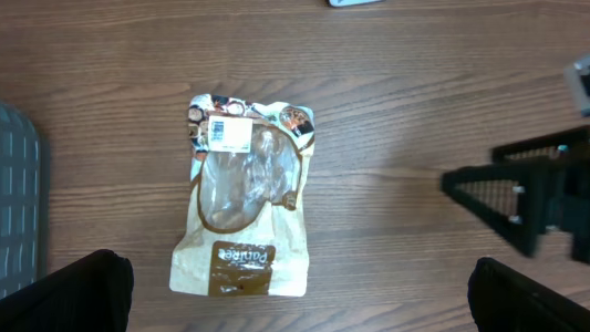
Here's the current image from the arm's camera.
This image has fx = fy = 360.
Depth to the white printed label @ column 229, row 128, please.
410 millimetres.

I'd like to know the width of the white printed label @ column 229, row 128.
48 millimetres.

